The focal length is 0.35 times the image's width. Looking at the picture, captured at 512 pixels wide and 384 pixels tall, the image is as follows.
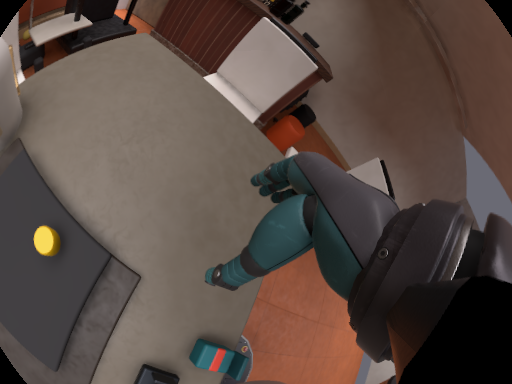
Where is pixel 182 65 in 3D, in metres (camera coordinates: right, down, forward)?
(-0.329, -0.567, 0.622)

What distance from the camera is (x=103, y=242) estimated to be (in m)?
0.29

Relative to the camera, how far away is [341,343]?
69.88 inches

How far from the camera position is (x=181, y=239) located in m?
0.42

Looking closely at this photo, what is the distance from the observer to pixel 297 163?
0.12 meters

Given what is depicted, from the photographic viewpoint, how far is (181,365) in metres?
0.27

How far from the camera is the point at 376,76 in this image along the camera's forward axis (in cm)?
224.6

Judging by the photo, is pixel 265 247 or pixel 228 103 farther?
pixel 228 103

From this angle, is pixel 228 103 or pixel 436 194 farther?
pixel 436 194

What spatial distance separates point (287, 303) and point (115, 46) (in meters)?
2.17

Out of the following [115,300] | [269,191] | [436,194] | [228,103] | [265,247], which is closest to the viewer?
[265,247]

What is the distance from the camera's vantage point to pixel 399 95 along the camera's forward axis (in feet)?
7.42

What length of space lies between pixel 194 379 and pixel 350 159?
4305 mm

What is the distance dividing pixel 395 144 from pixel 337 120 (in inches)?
56.07

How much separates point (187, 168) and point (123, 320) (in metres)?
0.44

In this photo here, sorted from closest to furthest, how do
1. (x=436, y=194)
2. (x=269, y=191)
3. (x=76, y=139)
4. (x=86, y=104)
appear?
(x=269, y=191) → (x=76, y=139) → (x=86, y=104) → (x=436, y=194)

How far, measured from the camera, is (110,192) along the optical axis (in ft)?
1.08

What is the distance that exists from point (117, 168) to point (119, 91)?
286 millimetres

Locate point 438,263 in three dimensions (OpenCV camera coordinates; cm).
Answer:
(4.4, 1.7, 2.5)

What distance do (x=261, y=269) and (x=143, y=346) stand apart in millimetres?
427

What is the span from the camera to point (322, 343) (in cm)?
155.1

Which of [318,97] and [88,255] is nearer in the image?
[88,255]

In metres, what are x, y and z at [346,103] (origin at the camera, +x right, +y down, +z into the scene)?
(1.735, -1.696, 2.866)
